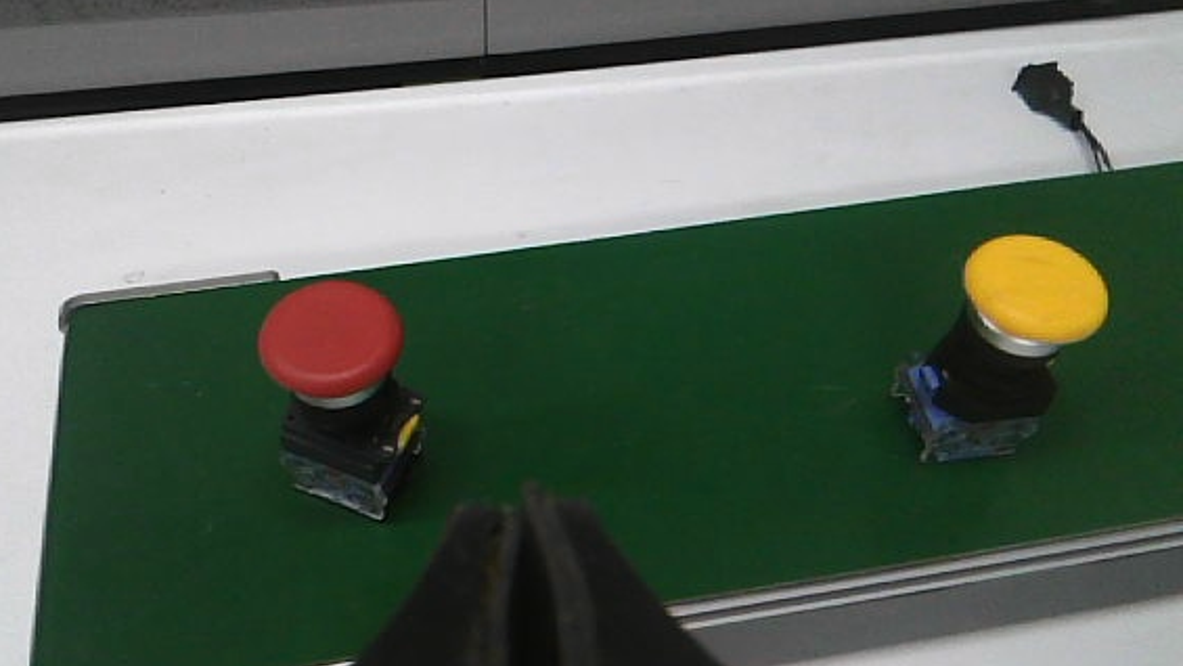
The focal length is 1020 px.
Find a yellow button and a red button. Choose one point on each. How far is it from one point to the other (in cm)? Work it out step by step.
Yellow button: pixel (1031, 285), depth ≈ 28.5 cm
Red button: pixel (329, 340), depth ≈ 27.8 cm
Offset across the image ≈ 19.3 cm
Depth offset = 28.5 - 27.8 = 0.7 cm
Straight-line distance = sqrt(offset across the image^2 + depth offset^2) = sqrt(19.3^2 + 0.7^2) = 19.3 cm
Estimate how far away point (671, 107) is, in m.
0.54
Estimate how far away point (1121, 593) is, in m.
0.37
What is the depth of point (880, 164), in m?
0.52
